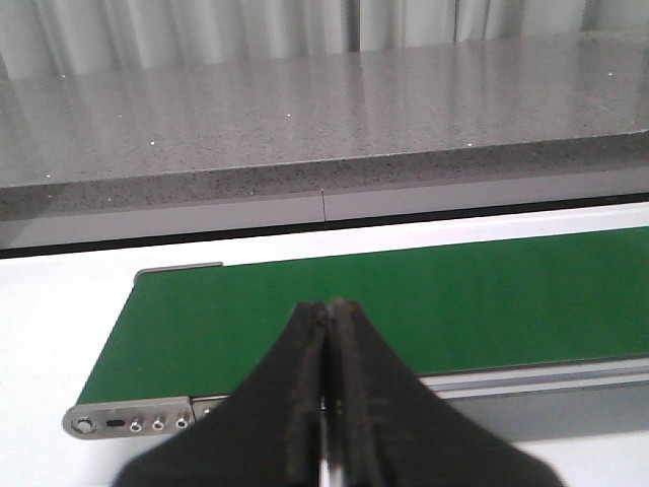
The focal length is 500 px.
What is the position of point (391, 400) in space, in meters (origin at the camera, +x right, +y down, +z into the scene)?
(0.010, 0.027, 0.075)

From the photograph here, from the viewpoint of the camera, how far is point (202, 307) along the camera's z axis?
39.8 centimetres

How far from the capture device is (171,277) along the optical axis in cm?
43.8

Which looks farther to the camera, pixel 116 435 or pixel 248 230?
pixel 248 230

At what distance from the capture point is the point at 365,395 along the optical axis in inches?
3.02

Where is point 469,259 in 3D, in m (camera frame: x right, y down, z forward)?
(0.123, 0.033, 0.426)

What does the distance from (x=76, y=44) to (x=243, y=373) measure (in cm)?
92.5

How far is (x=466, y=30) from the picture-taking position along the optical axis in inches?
41.13

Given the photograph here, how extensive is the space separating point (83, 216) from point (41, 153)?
0.429ft

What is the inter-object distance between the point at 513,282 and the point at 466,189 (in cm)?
23.8

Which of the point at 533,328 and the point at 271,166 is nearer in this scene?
the point at 533,328

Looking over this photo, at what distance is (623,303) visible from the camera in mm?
359

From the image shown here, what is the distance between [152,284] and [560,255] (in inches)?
13.66

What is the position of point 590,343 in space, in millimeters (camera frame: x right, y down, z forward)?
(173, 80, 327)

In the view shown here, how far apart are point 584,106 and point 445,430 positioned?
0.71 meters

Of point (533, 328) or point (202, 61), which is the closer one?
point (533, 328)

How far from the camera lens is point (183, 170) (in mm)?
579

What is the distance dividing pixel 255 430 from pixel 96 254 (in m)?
0.61

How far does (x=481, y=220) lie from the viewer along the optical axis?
0.62m

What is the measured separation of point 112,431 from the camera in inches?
12.50

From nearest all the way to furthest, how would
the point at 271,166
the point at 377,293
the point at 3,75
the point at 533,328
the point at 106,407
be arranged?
the point at 106,407 < the point at 533,328 < the point at 377,293 < the point at 271,166 < the point at 3,75

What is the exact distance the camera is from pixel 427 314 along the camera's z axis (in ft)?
1.21

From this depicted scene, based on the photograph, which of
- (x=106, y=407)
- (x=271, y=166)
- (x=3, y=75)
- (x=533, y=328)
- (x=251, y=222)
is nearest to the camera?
(x=106, y=407)
